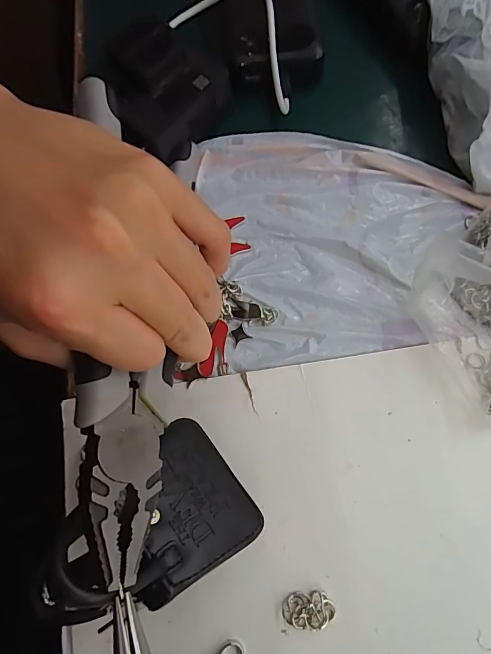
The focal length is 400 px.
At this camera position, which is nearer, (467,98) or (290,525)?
(290,525)

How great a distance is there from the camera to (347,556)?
221 mm

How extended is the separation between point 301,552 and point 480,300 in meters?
0.199

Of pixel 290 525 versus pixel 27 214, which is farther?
pixel 290 525

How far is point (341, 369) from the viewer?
25.7cm

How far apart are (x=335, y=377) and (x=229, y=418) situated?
0.242ft

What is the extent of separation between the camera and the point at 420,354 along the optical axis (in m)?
0.255

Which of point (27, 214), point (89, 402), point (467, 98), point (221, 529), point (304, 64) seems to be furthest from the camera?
point (304, 64)

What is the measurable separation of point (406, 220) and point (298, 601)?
0.262 meters

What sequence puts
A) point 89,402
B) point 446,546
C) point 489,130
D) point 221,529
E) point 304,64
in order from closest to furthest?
point 89,402 → point 221,529 → point 446,546 → point 489,130 → point 304,64

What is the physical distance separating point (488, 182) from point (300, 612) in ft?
0.977

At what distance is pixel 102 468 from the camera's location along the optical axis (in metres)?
0.150

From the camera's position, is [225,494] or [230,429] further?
[230,429]

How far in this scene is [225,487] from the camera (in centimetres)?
20.3

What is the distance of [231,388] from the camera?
25.6cm

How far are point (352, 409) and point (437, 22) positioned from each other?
0.271 metres

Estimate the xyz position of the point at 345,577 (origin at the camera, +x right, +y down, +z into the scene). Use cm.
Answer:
(6.0, 14.9, 21.7)

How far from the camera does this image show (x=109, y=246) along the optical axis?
0.401 feet

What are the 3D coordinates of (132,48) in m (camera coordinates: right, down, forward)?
(-0.070, -0.176, 0.284)

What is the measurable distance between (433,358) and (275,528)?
0.150 m

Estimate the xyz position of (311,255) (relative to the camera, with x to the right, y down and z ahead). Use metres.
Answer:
(0.048, -0.049, 0.282)

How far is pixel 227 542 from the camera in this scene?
187mm

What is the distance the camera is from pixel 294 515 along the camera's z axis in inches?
9.05
